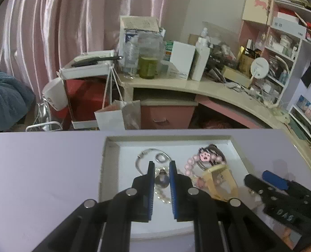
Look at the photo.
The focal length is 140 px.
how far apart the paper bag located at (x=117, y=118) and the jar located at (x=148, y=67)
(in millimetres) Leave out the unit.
253

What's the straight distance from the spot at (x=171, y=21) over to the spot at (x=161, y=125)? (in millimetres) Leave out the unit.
692

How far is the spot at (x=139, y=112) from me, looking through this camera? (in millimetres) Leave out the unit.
605

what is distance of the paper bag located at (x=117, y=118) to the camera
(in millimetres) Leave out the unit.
515

